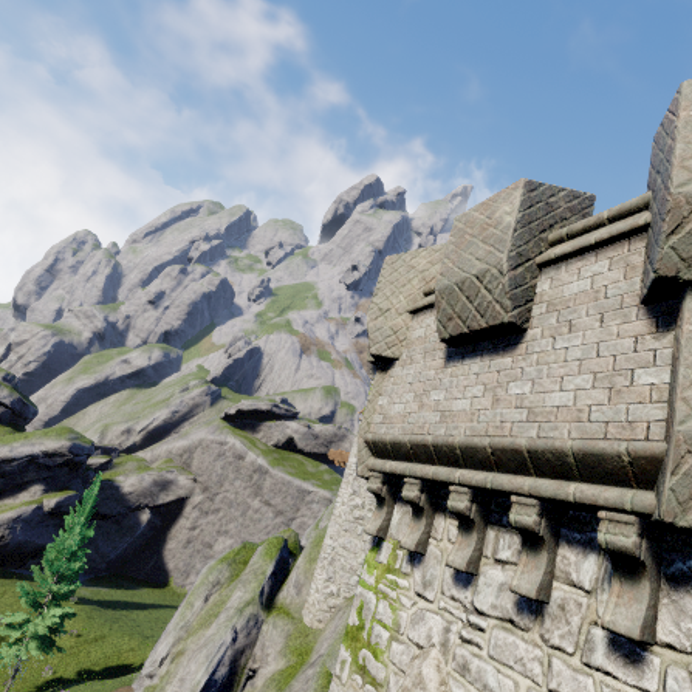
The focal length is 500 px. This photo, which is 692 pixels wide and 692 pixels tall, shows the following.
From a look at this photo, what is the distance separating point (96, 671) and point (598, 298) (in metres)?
46.4

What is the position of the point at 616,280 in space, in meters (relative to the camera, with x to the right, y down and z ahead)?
(2.55, -0.61, 4.36)

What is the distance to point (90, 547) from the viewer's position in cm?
5776

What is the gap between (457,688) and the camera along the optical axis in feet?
16.1

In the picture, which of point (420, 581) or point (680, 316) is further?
point (420, 581)

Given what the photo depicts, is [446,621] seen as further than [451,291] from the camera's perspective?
No

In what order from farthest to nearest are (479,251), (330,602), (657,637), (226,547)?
1. (226,547)
2. (330,602)
3. (479,251)
4. (657,637)

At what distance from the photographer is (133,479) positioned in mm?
60346

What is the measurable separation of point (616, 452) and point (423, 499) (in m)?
2.99

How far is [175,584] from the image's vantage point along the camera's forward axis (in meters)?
59.8

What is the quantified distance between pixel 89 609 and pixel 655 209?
53753 mm

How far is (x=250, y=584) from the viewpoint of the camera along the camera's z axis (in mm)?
22067

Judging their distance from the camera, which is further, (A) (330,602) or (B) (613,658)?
(A) (330,602)

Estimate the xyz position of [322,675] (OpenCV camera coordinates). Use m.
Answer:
(-0.70, 11.50, 17.90)

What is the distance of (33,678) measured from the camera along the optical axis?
37.4 metres

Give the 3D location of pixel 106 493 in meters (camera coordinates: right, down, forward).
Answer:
(-25.91, 16.04, 58.46)

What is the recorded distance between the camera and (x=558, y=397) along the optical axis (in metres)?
4.49

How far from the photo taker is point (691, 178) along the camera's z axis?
3470 mm

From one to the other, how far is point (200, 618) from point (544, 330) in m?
20.9

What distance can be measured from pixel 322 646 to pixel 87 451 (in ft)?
139

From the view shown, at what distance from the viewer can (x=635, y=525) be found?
3.53 m

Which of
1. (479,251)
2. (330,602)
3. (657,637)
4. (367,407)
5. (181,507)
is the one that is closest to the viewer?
(657,637)

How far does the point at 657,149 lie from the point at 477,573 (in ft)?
15.5
